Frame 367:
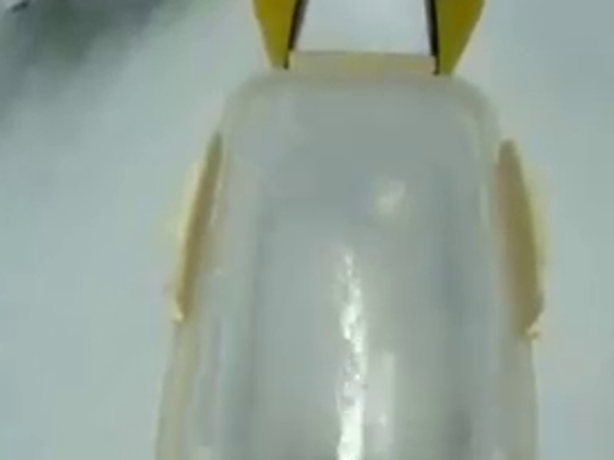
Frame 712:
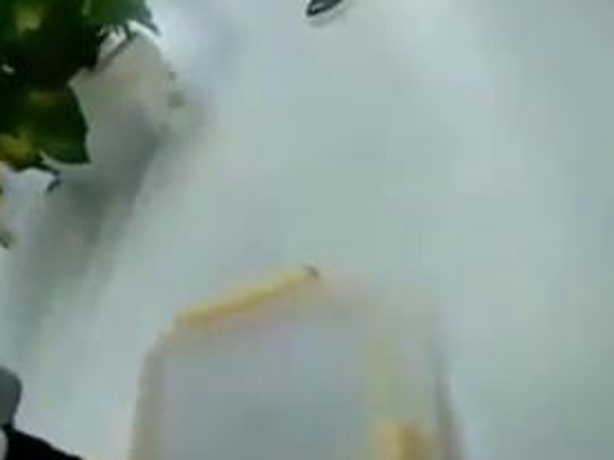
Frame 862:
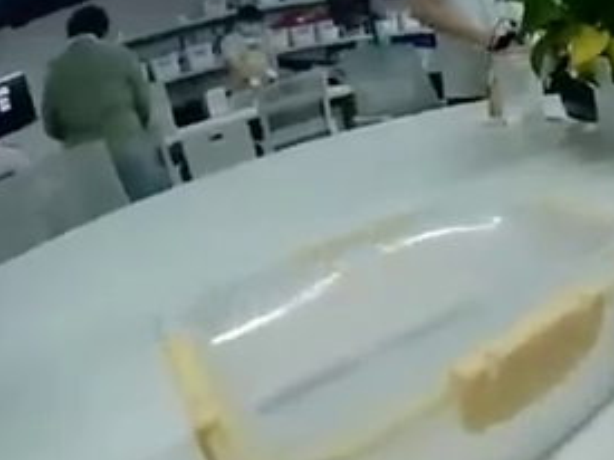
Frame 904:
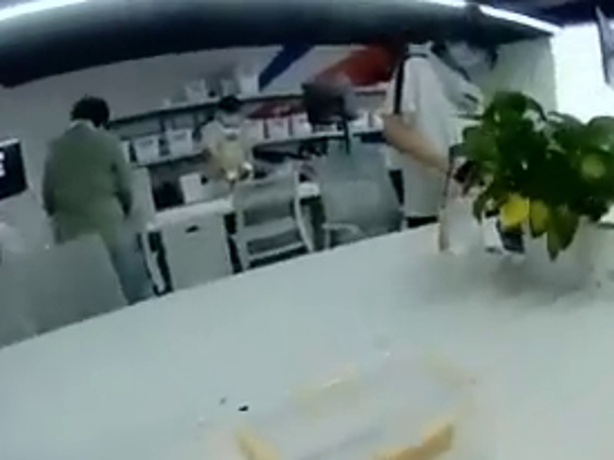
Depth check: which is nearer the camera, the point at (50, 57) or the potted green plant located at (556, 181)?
potted green plant located at (556, 181)
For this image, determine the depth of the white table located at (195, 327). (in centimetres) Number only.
79.3
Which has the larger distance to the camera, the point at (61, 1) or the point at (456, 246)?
point at (61, 1)
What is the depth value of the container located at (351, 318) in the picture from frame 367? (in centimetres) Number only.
18.7
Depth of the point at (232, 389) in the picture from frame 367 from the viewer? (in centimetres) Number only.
17.7
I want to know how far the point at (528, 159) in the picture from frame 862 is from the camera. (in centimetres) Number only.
54.6
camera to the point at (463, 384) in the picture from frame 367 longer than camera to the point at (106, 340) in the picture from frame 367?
Nope
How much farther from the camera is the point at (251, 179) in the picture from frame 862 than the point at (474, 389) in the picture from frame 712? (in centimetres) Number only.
59.6
